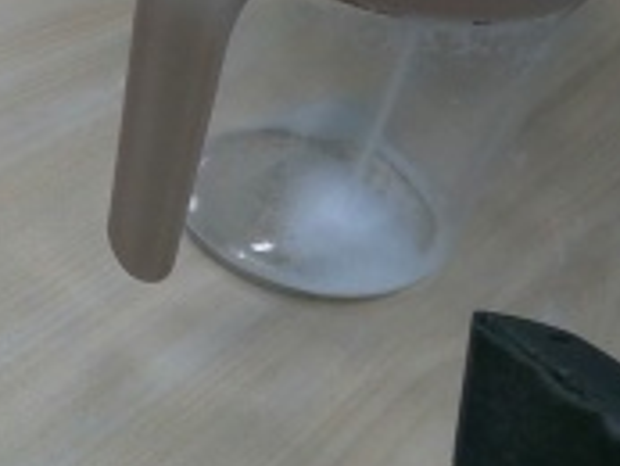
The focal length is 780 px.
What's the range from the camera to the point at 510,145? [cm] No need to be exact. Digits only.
26
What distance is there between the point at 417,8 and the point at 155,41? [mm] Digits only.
44
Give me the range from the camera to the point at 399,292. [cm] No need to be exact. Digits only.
20
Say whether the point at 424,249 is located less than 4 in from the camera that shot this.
no
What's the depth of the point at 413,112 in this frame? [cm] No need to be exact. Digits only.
16
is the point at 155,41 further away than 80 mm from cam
yes
